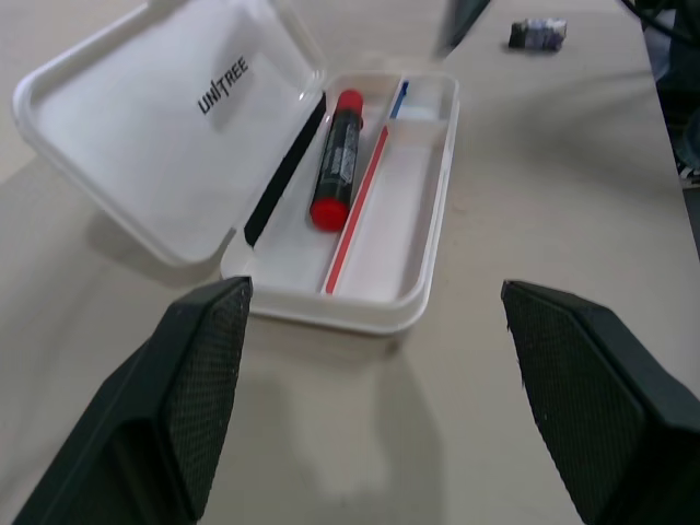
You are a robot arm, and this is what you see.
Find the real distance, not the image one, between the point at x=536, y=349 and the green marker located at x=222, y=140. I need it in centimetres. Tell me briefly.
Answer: I don't see a green marker.
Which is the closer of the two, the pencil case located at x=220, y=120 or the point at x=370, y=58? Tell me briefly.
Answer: Looks like the pencil case located at x=220, y=120.
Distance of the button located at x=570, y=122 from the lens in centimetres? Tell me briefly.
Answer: I don't see a button.
